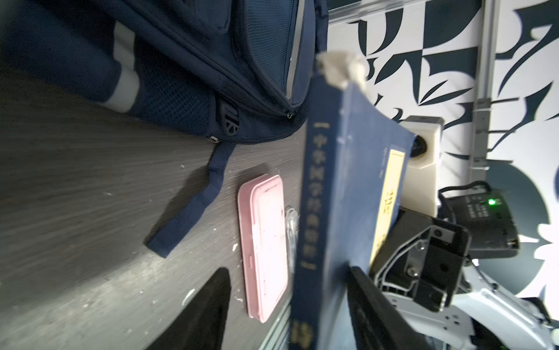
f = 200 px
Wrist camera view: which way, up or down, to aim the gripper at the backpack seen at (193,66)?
up
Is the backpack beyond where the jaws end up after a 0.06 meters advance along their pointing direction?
yes
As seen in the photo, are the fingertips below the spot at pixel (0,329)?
no
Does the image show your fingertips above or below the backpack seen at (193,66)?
below
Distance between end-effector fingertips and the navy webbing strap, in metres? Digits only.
0.134
